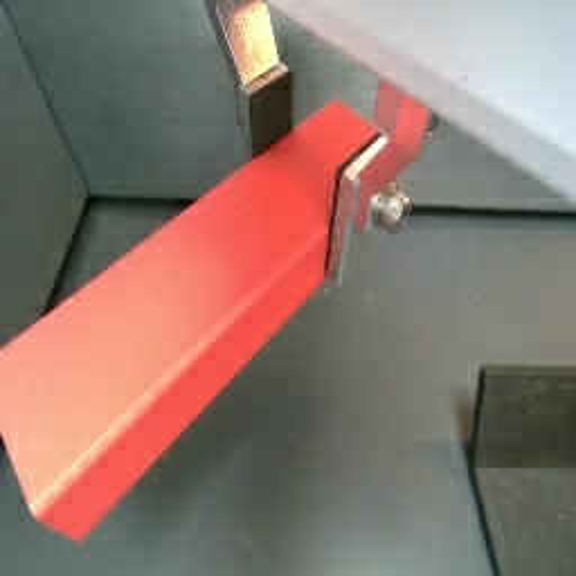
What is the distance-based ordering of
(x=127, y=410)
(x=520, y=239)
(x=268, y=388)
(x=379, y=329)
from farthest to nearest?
(x=520, y=239)
(x=379, y=329)
(x=268, y=388)
(x=127, y=410)

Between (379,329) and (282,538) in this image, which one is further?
(379,329)

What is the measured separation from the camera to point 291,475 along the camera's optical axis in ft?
0.601

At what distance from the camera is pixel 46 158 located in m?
0.242

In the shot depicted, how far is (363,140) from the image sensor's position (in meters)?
0.161

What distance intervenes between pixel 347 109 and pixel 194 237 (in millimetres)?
94

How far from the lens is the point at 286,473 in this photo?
0.602 ft

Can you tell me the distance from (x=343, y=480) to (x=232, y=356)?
0.314ft

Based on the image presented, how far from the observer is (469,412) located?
0.202 m

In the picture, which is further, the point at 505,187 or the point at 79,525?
the point at 505,187

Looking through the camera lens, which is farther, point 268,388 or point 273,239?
point 268,388

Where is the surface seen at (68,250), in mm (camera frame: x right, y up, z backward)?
(-152, 21, -250)

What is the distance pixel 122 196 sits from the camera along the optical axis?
0.268 metres

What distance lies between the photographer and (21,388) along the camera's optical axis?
4.00 inches

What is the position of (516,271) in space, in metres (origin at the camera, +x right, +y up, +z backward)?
(0.172, 0.011, -0.255)

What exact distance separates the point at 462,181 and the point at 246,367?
0.647 feet

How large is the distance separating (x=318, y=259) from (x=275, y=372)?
0.282ft

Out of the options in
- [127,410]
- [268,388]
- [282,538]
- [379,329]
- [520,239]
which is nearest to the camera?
[127,410]

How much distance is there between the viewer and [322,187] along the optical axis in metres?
0.147

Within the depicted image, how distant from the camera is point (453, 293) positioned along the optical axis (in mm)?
243

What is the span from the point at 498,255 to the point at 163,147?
0.845 feet

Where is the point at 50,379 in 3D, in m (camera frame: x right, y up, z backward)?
(-0.068, -0.020, -0.103)
